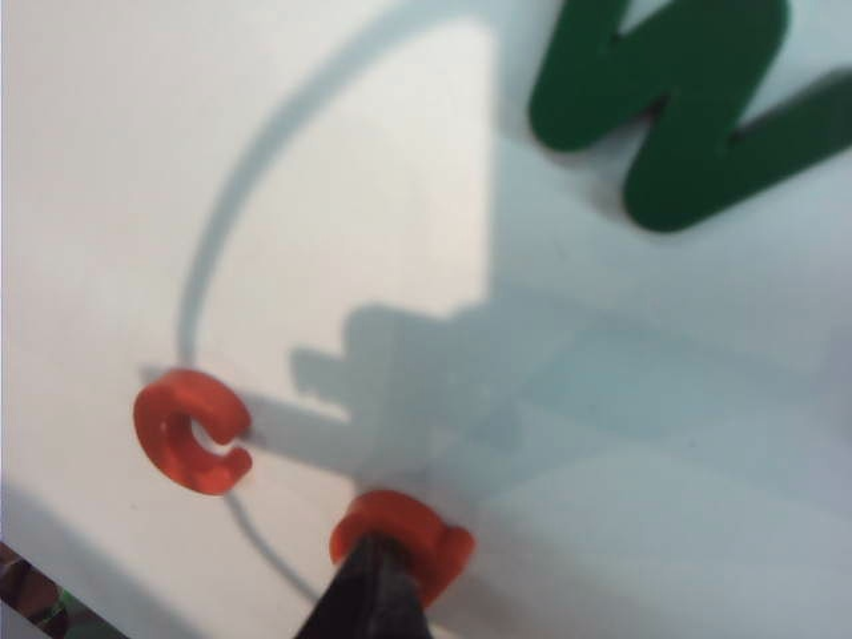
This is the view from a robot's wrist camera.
the green letter near (679, 101) left or right of hand:
right
the green letter near (679, 101) depth value:
5.8 centimetres
